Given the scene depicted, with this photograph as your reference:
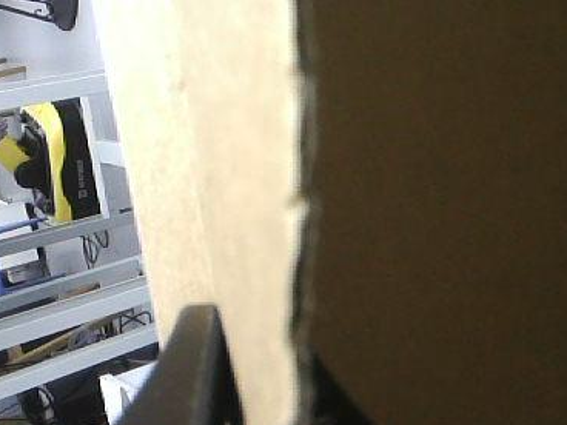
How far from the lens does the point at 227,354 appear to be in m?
0.102

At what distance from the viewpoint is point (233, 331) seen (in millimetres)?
104

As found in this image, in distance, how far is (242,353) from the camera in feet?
0.336

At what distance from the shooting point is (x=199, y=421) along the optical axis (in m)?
0.084

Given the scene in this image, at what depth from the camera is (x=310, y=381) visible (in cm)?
9.3
